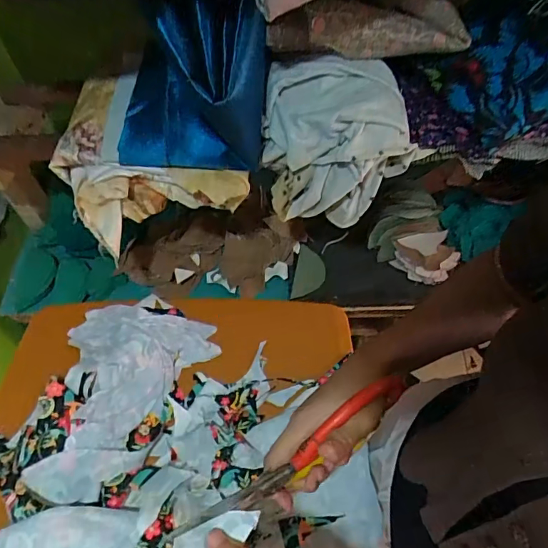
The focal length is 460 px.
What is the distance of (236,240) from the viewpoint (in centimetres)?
83.0

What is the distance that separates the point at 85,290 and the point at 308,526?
54.6 cm

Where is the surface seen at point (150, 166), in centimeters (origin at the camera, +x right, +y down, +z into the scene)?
(-15.6, -13.5, 58.1)

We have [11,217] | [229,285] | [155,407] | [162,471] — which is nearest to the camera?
[162,471]

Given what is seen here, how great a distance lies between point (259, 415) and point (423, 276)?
14.61 inches

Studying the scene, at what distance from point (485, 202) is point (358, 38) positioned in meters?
0.419

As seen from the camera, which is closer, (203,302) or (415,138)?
(415,138)

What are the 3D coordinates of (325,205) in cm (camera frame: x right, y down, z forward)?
(6.8, -9.0, 61.4)

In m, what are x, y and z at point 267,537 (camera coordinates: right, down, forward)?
(-0.007, 0.277, 0.486)

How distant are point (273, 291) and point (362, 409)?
485 millimetres

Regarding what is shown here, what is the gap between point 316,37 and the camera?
1.819 feet

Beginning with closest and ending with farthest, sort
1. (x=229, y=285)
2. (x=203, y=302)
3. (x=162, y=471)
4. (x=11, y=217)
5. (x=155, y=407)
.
(x=162, y=471)
(x=155, y=407)
(x=203, y=302)
(x=229, y=285)
(x=11, y=217)

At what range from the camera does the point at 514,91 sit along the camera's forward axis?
1.791 ft

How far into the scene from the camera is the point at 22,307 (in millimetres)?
817

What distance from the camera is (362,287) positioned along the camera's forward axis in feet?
2.546

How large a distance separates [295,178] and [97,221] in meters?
0.272

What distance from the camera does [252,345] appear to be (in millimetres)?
633

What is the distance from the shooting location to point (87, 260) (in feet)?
2.717

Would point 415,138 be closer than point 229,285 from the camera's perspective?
Yes

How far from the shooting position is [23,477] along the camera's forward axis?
525mm

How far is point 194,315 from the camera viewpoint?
663 millimetres

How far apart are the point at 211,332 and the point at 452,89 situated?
17.60 inches

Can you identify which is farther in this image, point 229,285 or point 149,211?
point 229,285
